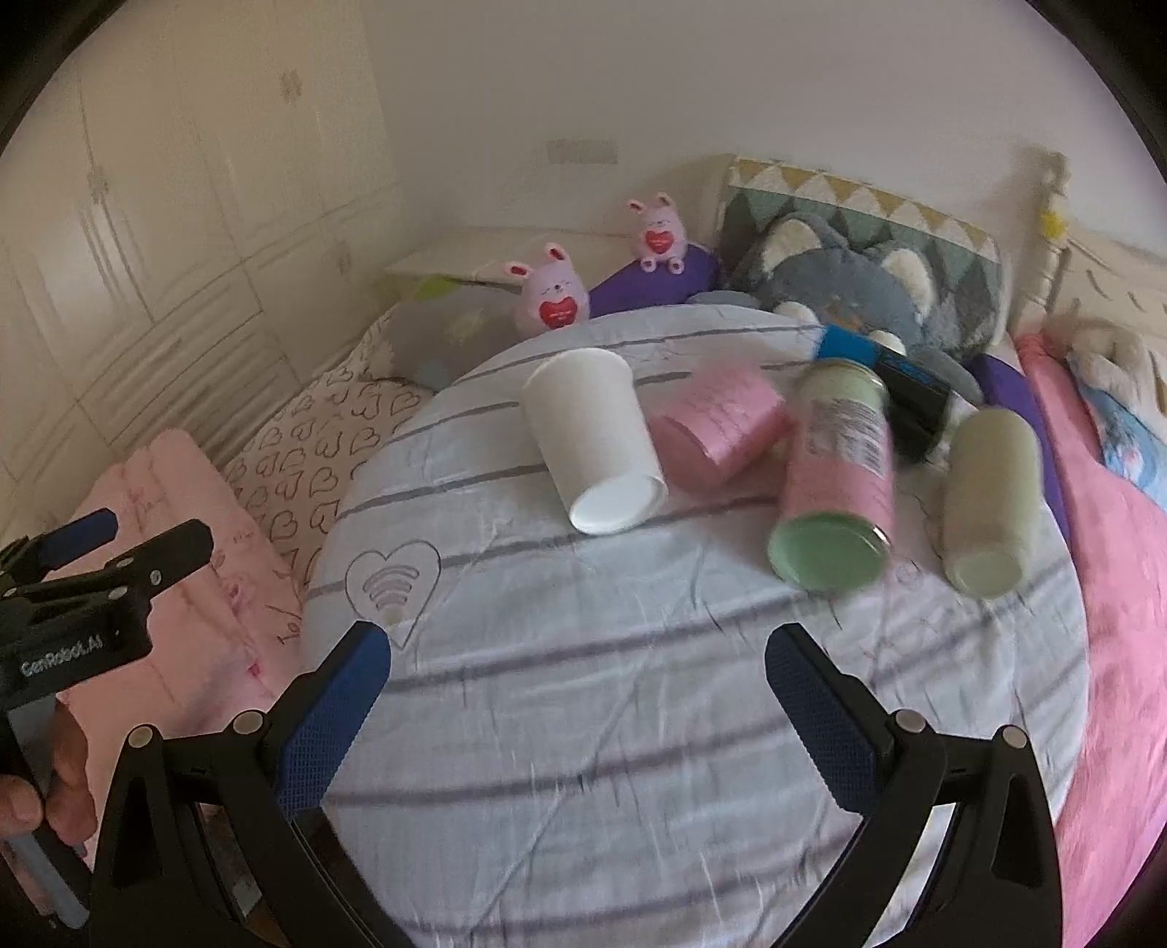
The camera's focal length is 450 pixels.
Q1. A cursor meant for the pink-and-green bottle at pixel (835, 478) was placed on the white paper cup at pixel (594, 438) by mistake. Which direction, as seen in this photo, corrects it: left or right?
a: right
b: left
A1. a: right

Q2. If the image were rotated 90 degrees counterclockwise, would the pink-and-green bottle at pixel (835, 478) be above or below the white paper cup at pixel (594, 438)?
a: below
b: above
A2. b: above

